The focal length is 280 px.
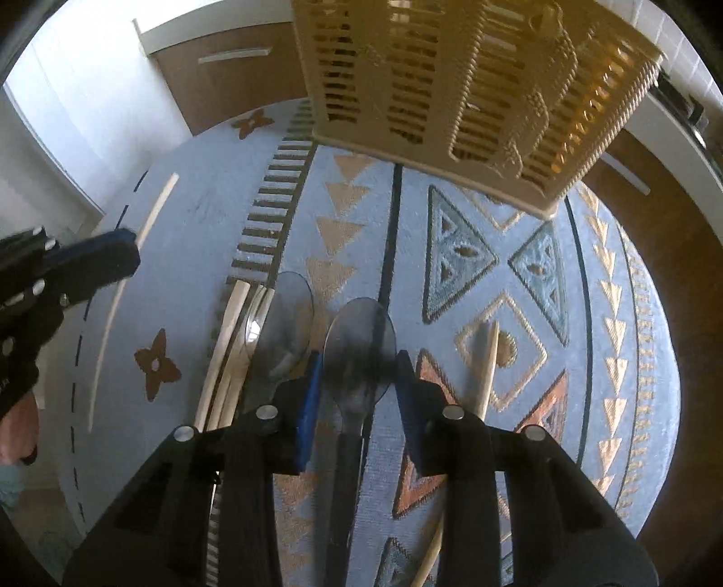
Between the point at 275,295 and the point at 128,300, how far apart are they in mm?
118

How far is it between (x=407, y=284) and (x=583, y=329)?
0.12m

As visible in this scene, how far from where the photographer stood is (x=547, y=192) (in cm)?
13.4

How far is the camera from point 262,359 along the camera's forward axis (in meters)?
0.13

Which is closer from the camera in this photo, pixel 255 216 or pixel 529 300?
pixel 529 300

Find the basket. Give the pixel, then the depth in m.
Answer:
(475, 86), 0.096 m

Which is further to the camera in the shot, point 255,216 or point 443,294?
point 255,216

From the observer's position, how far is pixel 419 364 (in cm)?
12.7

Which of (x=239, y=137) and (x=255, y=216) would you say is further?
(x=239, y=137)

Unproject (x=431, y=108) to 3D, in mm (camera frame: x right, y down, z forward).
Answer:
(38, -99, 120)

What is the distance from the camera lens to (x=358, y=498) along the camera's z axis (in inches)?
4.21

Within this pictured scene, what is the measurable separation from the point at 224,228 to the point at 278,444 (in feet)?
0.45

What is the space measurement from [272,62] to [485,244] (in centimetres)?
34.0

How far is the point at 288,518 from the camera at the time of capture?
0.10m

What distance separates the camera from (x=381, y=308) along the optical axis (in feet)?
0.45

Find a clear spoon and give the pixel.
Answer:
(359,347)

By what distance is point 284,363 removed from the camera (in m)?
0.13

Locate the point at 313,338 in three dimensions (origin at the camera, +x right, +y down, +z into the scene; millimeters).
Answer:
(-23, 22, 133)

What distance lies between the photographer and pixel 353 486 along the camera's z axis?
109mm
